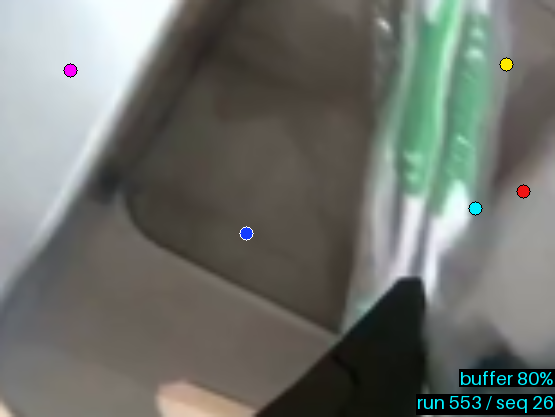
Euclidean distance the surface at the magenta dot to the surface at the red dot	14.7 centimeters
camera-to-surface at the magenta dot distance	18.4 centimeters
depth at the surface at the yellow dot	18.7 centimeters
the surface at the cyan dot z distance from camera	19.5 centimeters
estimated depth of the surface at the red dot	20.6 centimeters
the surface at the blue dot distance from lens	20.7 centimeters
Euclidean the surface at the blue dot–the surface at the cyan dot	7.4 centimeters
